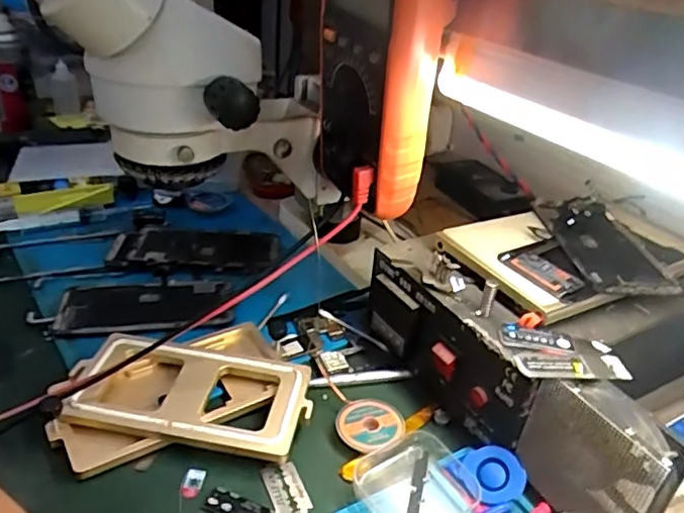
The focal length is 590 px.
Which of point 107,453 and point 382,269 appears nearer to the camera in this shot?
point 107,453

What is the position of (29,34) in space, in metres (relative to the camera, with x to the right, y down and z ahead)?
(-0.480, -0.341, 0.916)

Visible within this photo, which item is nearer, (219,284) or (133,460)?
(133,460)

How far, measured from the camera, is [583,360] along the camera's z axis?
0.350 meters

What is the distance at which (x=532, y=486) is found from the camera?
0.367 m

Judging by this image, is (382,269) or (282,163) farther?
(282,163)

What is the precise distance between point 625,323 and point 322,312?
236 millimetres

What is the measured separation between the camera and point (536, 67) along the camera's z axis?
372 mm

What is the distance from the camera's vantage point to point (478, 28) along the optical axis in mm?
338

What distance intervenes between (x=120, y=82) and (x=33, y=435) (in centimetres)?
24.0

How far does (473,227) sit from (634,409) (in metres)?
0.182

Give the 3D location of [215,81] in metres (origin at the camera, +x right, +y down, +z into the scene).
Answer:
(-0.088, -0.122, 0.415)

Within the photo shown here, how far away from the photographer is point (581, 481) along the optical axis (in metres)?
0.343

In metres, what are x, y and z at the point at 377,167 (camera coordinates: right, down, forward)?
(0.022, -0.056, 0.372)

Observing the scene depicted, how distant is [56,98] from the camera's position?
891 mm

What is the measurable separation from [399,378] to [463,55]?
0.787ft

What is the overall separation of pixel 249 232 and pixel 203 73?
0.229 m

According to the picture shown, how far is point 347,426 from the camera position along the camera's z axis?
402 millimetres

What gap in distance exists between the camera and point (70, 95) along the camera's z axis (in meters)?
0.882

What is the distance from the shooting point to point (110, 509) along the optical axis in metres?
0.341

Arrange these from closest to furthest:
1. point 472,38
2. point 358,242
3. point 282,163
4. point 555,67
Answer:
point 472,38
point 555,67
point 282,163
point 358,242

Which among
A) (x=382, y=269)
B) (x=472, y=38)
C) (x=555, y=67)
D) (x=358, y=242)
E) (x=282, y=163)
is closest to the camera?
(x=472, y=38)

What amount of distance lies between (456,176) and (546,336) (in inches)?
14.95
